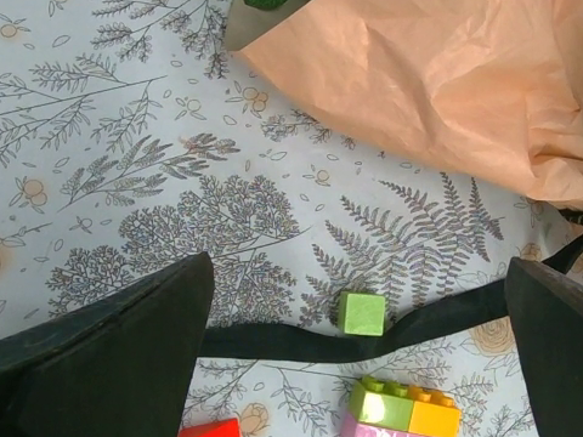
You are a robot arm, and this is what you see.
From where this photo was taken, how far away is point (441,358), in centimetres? It's roughly 34.6 cm from the lens.
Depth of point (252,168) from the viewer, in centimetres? About 34.6 cm.
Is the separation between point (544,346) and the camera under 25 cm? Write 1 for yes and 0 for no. 1
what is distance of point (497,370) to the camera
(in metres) The camera is 0.349 m from point (497,370).
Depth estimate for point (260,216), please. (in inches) Roughly 13.5 in from the viewpoint.
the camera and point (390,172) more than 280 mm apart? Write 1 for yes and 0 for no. 1
